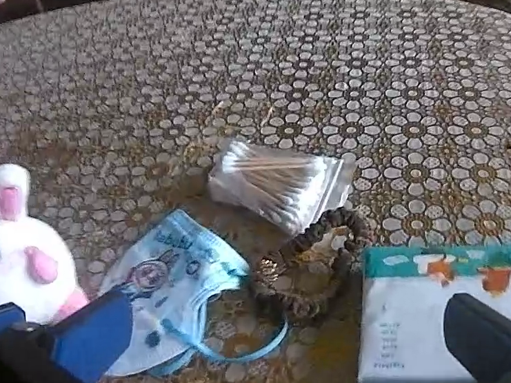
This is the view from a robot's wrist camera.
Q: how long the brown scrunchie at (309, 267) in real life
Give it in mm.
A: 71
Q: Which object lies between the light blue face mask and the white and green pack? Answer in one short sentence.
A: The scrunchie lies between them.
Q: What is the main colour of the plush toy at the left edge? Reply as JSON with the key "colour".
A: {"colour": "white"}
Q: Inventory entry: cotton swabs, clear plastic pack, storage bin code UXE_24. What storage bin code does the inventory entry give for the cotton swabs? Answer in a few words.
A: UXE_24
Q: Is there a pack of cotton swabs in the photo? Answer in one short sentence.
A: Yes, there is a pack of cotton swabs.
Q: depth of the tissue pack at (410, 316)
Give it in mm.
A: 254
